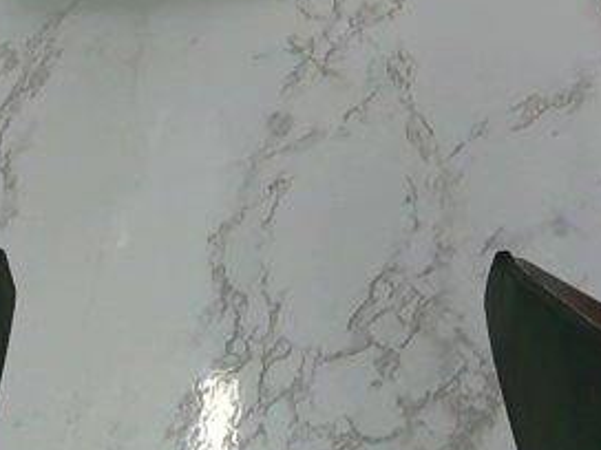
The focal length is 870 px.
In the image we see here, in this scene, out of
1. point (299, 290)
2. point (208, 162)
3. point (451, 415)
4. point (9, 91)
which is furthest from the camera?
point (9, 91)

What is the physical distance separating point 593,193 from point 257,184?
14.8 cm

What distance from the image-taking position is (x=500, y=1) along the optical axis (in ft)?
1.304

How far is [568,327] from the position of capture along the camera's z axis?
0.376 feet

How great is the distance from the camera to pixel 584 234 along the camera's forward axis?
14.34 inches

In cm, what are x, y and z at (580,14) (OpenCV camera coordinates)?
(12.5, -9.5, 38.7)

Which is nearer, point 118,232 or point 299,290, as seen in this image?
point 299,290

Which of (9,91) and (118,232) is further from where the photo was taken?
(9,91)

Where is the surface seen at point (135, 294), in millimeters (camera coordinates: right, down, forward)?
(-78, 32, 407)

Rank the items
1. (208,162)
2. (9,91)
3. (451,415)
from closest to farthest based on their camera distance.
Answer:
1. (451,415)
2. (208,162)
3. (9,91)

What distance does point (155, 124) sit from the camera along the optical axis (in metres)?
0.426

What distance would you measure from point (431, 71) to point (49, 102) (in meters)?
0.198

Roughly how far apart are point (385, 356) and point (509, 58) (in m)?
0.144

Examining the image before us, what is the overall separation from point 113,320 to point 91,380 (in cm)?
2.9

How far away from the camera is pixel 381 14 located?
41.1cm

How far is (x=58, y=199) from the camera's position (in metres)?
0.429

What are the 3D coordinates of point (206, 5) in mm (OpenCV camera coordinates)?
(-48, -113, 436)

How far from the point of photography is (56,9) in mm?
459

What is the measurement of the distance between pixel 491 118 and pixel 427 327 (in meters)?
0.097

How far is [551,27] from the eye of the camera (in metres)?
0.389

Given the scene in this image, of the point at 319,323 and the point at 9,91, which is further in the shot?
the point at 9,91

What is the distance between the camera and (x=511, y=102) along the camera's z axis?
0.385 metres

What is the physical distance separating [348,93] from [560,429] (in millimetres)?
299
